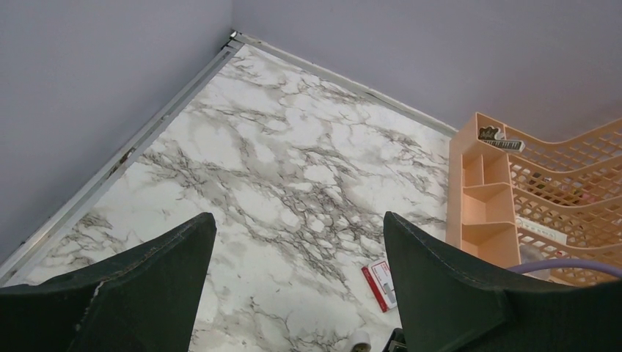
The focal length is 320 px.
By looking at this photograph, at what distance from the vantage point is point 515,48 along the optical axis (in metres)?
0.563

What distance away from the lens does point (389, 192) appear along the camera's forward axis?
56.9cm

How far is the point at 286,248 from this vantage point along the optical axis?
0.461 m

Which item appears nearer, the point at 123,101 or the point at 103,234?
the point at 103,234

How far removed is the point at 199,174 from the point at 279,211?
13.8 centimetres

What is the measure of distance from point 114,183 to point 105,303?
1.466ft

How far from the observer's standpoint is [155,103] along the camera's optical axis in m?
0.570

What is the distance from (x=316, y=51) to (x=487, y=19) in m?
0.337

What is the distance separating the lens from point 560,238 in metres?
0.538

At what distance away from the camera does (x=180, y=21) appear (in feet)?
1.772

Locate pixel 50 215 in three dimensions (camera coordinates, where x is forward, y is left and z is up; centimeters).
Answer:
(43.1, 36.1, -4.8)

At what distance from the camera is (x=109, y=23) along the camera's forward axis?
40.0 cm

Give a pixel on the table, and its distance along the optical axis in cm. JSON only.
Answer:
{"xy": [297, 224], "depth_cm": 48.8}

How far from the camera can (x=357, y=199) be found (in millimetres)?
544

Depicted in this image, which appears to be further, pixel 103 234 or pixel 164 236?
pixel 103 234

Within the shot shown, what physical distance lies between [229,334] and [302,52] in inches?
23.26

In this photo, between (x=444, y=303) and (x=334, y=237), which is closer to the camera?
(x=444, y=303)

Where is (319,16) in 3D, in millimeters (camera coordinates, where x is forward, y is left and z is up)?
(646, -12, 334)
